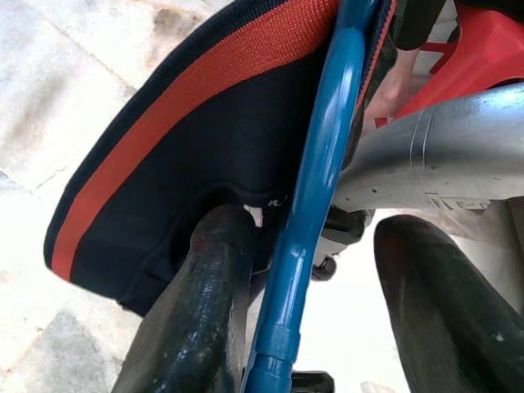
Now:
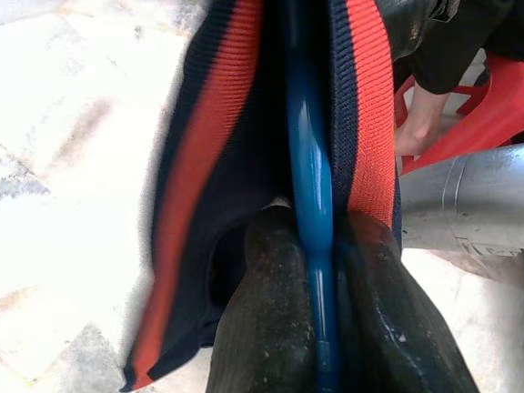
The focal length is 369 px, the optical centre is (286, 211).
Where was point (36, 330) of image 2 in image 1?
[5, 320]
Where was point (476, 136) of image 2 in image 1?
[448, 92]
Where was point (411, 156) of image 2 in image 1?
[384, 118]
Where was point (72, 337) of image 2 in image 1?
[45, 325]
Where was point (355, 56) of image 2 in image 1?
moved
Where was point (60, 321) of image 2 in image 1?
[30, 309]
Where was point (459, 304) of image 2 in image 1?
hidden
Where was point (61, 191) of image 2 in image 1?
[18, 174]
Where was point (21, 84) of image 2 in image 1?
out of view
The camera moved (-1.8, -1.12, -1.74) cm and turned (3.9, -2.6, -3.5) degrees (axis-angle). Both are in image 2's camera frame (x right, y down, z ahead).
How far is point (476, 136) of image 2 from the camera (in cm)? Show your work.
In image 1: (448, 92)
Lens distortion: small
Corrected for the turn = (448, 92) rotated by (-3.9, 2.6, 3.5) degrees = (471, 127)
Parallax in y = 127 - 136 = -9 px, too small to triangulate
Depth by eye ≈ 67.8 cm
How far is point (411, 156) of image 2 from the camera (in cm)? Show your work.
In image 1: (384, 118)
Lens distortion: small
Corrected for the turn = (384, 118) rotated by (-3.9, 2.6, 3.5) degrees = (405, 150)
Parallax in x = 405 - 411 = -6 px, too small to triangulate
Depth by eye ≈ 84.5 cm
